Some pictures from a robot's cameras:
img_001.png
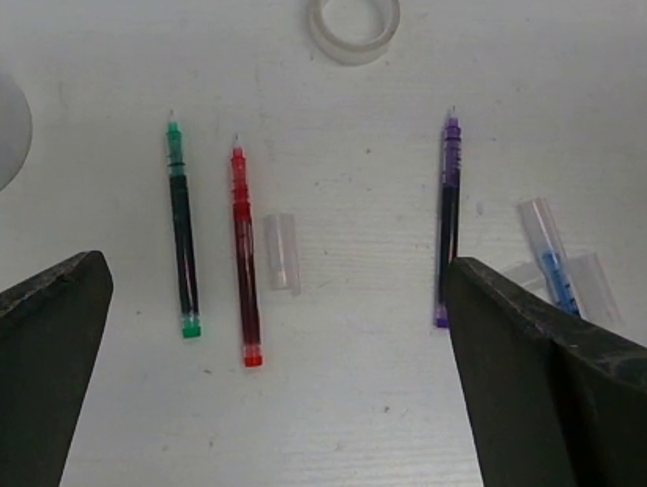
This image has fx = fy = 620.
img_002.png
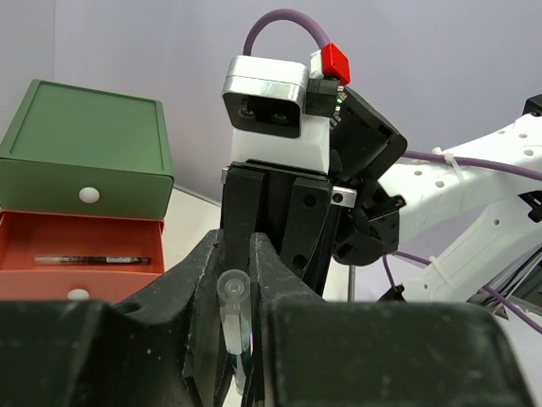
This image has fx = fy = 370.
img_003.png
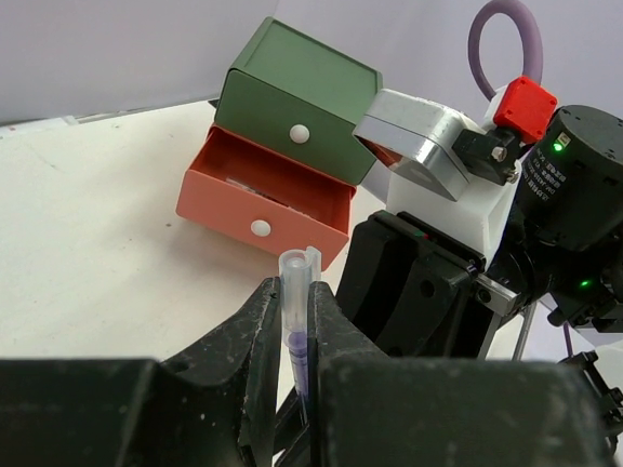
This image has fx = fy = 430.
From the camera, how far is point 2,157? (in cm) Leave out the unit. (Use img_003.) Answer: 51.4
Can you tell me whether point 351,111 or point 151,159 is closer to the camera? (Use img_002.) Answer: point 351,111
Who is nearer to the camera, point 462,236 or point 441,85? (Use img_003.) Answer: point 462,236
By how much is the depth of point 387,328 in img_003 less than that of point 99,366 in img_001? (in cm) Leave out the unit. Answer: 13.4
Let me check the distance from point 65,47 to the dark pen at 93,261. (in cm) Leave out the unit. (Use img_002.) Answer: 51.4
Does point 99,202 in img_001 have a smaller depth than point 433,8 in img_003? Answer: Yes
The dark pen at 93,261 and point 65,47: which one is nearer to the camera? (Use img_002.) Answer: dark pen at 93,261
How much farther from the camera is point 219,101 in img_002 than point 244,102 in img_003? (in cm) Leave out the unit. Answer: 27.6
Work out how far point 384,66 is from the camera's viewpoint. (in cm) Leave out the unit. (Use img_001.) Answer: 35.0
